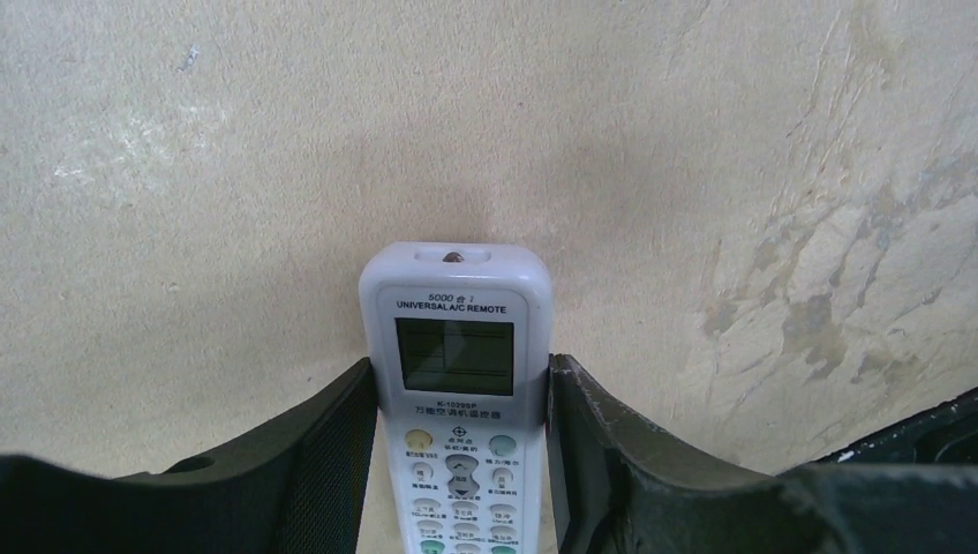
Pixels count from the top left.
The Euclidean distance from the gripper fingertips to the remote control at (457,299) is 0.036 meters.
